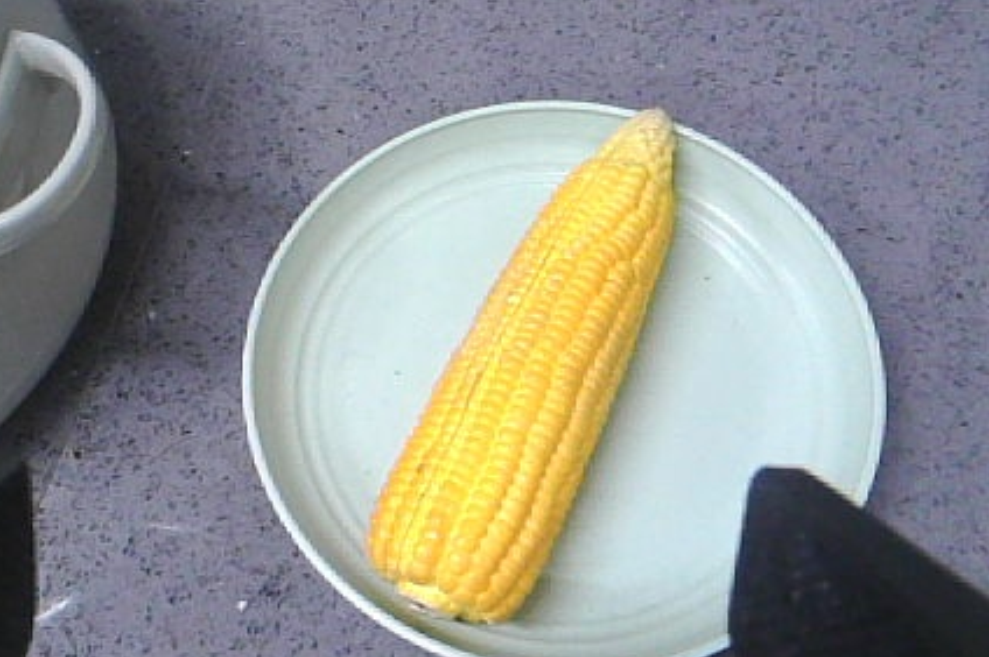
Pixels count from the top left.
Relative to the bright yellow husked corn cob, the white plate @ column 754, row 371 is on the right in the image.
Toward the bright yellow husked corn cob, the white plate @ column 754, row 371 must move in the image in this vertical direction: down.
